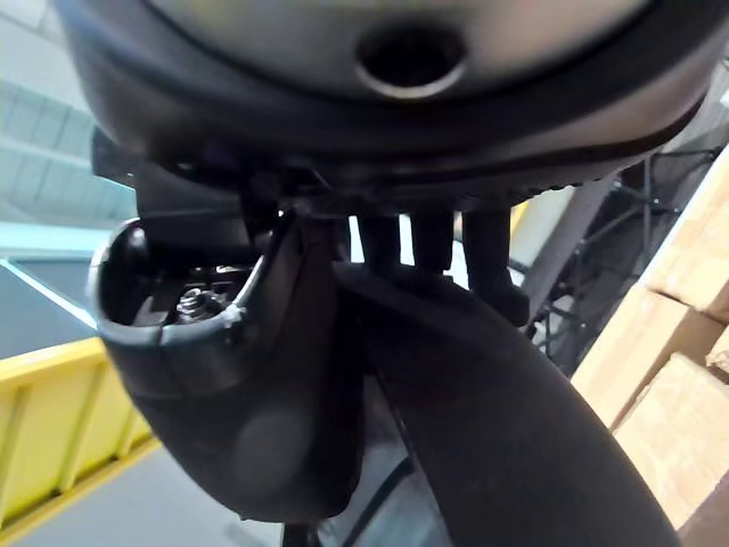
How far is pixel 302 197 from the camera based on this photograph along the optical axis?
6.4 centimetres

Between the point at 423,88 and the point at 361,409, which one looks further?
the point at 361,409

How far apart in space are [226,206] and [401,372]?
0.151 ft

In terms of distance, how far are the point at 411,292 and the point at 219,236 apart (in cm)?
4.9

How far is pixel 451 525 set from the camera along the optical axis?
54mm

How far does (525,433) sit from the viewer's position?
0.216 feet

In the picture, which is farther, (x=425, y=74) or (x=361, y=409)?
(x=361, y=409)

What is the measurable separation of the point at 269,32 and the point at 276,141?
14 millimetres

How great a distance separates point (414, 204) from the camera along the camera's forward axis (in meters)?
0.072

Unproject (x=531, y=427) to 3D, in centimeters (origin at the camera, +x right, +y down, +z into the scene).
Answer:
(3.1, 2.9, 6.7)

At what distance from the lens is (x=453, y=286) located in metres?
0.097

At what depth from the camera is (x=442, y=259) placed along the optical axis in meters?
0.123

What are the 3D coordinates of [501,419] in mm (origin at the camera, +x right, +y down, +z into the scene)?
(25, 27, 67)

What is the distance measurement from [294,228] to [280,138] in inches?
0.67

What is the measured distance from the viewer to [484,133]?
0.054 m

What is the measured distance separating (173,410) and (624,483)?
84mm

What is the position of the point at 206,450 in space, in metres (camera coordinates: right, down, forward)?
(-0.029, 0.030, 0.060)

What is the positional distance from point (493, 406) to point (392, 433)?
21 millimetres

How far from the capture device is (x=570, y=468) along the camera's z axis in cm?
6.4

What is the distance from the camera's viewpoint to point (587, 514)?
6.1 centimetres
